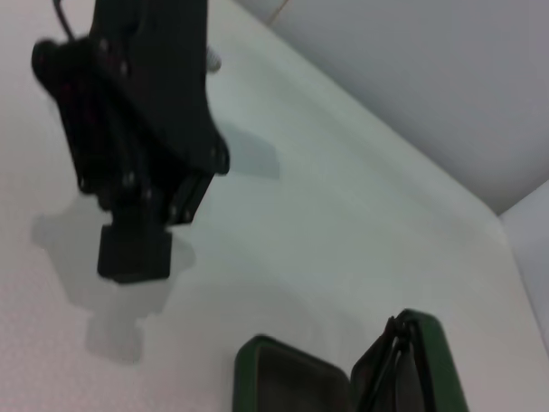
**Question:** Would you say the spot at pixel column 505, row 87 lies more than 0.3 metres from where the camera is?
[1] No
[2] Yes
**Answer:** 2

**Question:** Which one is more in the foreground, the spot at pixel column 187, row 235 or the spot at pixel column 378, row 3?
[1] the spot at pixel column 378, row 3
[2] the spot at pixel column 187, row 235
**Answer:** 2

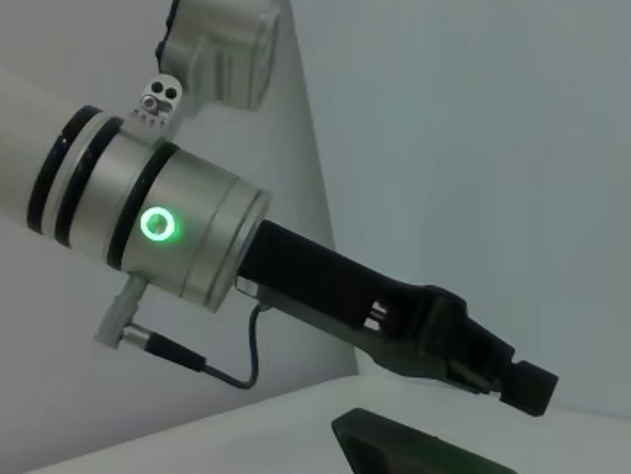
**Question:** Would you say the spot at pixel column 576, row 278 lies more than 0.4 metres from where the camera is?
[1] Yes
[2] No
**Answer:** 1

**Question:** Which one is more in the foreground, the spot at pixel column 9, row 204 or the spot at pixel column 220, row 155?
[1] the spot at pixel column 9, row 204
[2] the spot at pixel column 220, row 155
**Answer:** 1

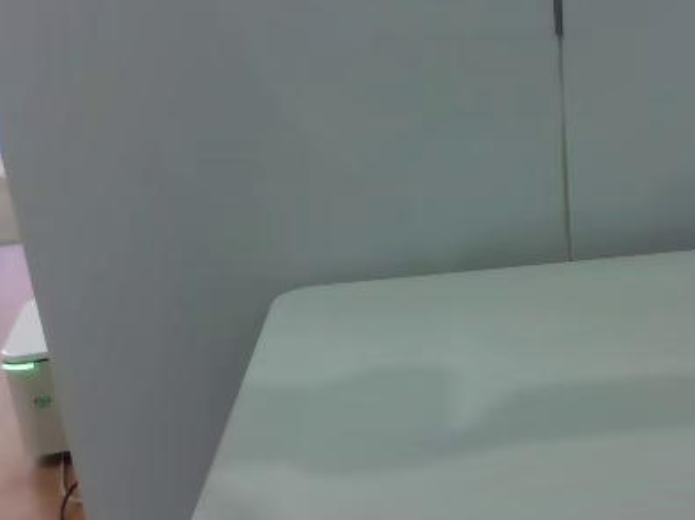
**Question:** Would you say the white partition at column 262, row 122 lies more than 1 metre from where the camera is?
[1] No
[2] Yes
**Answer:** 1

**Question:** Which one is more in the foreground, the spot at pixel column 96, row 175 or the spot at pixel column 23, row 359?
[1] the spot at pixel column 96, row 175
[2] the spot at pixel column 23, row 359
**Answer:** 1

